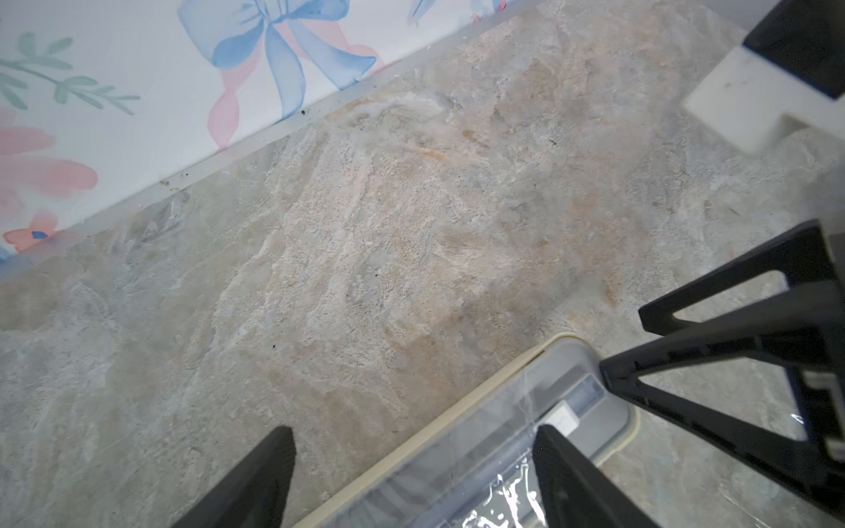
The wrap box located at x=575, y=361 — how far ahead of the fingertips along the approach axis?
[A] 10.5 centimeters [B] 5.1 centimeters [C] 2.5 centimeters
[B] 5.1 centimeters
Compared with the jaws, is the wrap box located at x=575, y=361 on the left or the right?
[A] right [B] left
[A] right
